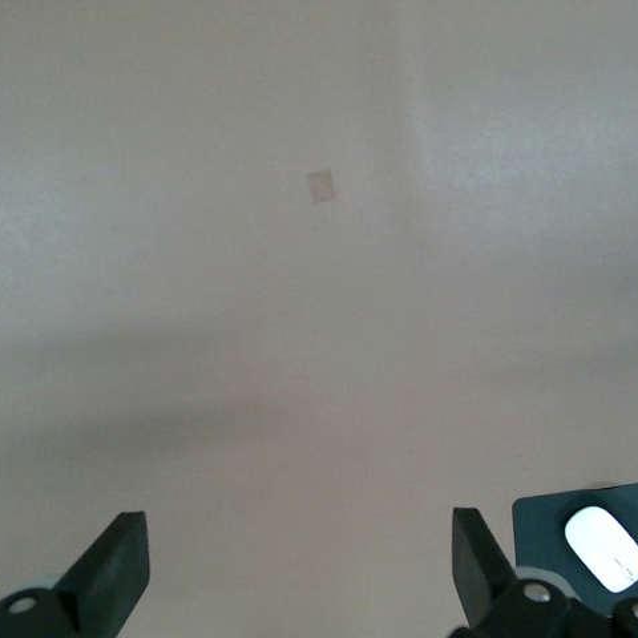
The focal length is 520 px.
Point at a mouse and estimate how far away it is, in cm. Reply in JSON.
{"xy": [604, 545], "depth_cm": 55.9}
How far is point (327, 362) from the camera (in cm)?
53.3
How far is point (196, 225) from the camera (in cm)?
50.5
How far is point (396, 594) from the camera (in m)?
0.579
